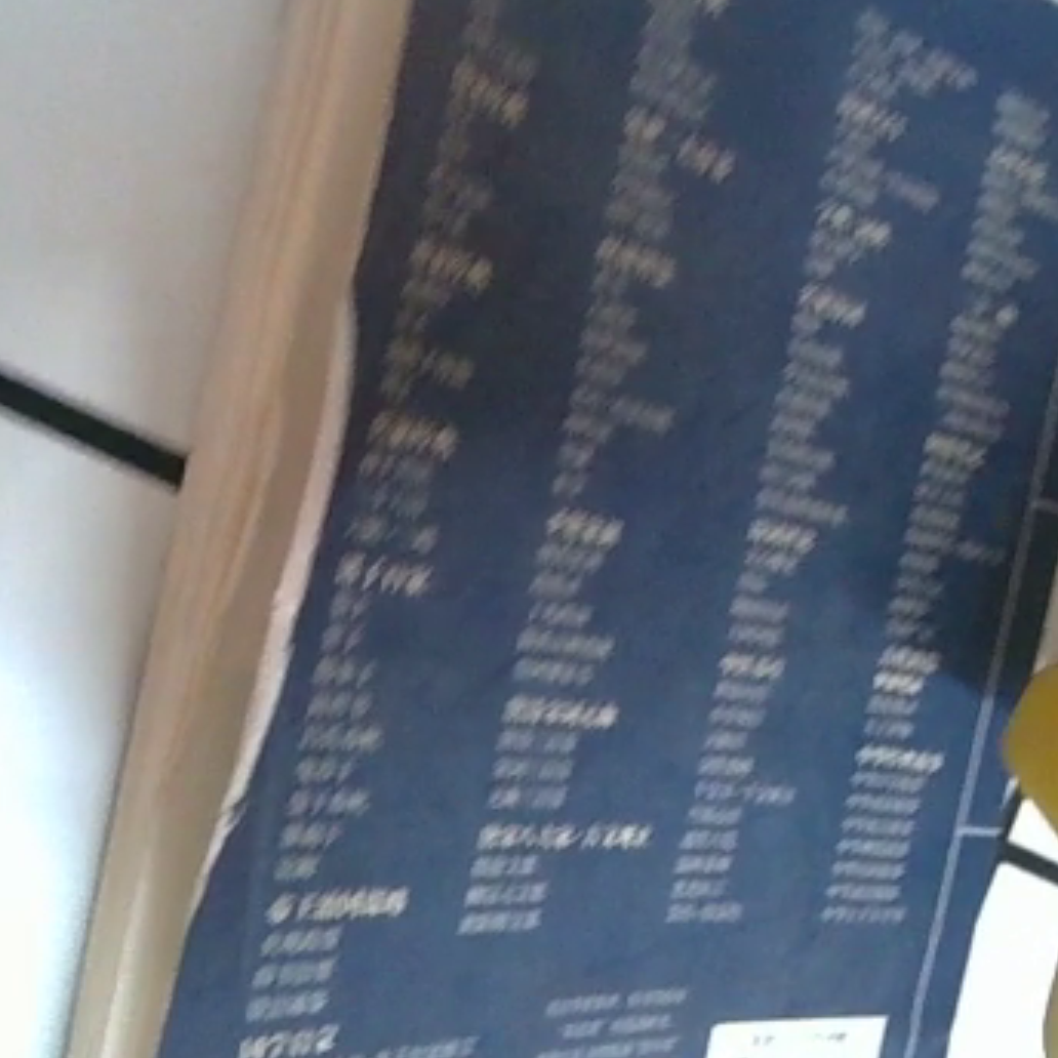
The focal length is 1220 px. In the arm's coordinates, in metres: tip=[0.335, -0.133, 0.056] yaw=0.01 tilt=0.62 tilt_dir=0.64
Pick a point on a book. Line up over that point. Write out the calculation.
Book: at (625, 496)
Spot straight below the gripper: (328, 846)
Gap right in the picture ≈ 0.035 m
Gap up in the picture ≈ 0.034 m
Picture right, in the arm's axes = (cos(yaw), sin(yaw)) = (cos(0.01), sin(0.01)) = (1.000, 0.010)
Picture up, in the arm's axes = (-sin(yaw), cos(yaw)) = (-0.010, 1.000)
Move = gap right · picture right + gap up · picture up = 0.035 · (1.000, 0.010) + 0.034 · (-0.010, 1.000) = (0.035, 0.034) m
New position = tip + move = (0.335, -0.133) + (0.035, 0.034) = (0.370, -0.099) m
Distance to move = √(0.035² + 0.034²) = 0.049 m
Lined up to begin with (within 0.02 m)? 0.049 ≥ 0.02, so no
